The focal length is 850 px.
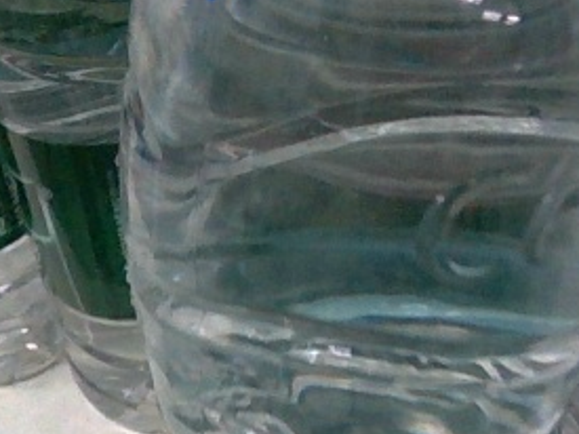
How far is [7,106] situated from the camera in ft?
0.55

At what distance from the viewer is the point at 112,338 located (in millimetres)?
209

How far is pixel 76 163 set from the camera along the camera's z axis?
0.578ft

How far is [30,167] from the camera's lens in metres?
0.18

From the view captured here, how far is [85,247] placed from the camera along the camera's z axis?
19.2 centimetres

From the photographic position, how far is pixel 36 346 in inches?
10.18

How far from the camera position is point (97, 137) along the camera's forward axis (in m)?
0.17
